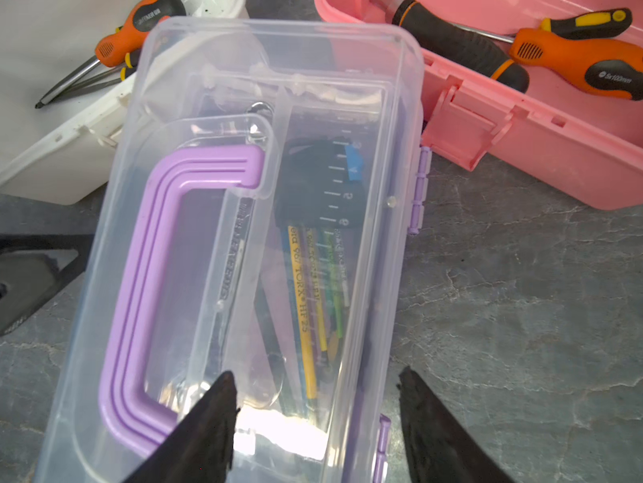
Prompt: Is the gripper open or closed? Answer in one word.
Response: Open

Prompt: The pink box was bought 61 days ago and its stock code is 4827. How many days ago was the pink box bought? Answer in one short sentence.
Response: The pink box was bought 61 days ago.

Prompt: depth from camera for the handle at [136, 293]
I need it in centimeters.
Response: approximately 11.7 cm

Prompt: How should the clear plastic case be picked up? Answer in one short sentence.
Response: Make sure the lid is latched, then lift it by its purple handle.

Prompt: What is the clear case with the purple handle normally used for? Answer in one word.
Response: Storage

